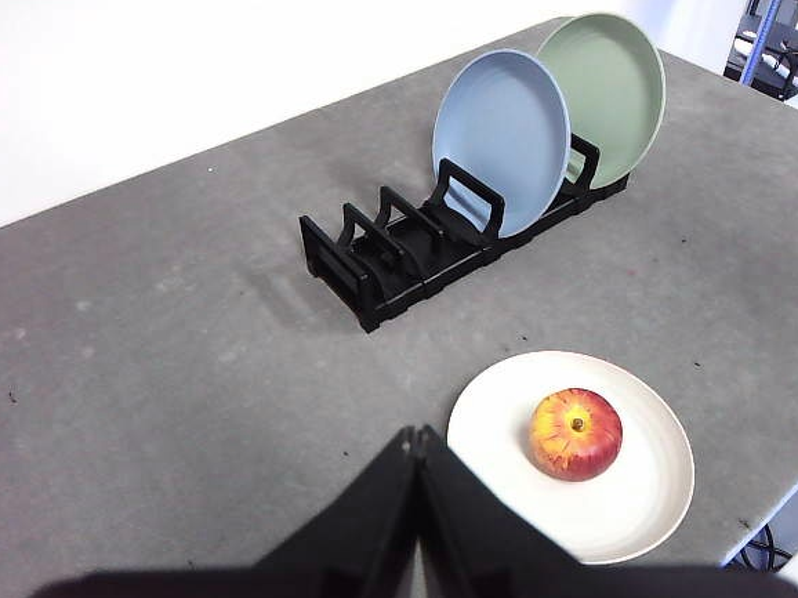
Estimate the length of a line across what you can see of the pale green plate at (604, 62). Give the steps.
True size: about 18.2 cm
Edges: (582, 17), (641, 159)
Size in the image = sqrt((641 - 582)^2 + (159 - 17)^2) = 154 px
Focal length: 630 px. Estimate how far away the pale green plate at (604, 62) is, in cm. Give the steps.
Depth = focal length * true size / size in the image = 630 * 18.2 / 154 = 74.5 cm
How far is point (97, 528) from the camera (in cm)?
50.6
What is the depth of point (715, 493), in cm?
51.9
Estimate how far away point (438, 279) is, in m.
0.667
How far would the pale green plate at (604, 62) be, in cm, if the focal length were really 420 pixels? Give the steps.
Depth = focal length * true size / size in the image = 420 * 18.2 / 154 = 49.6 cm
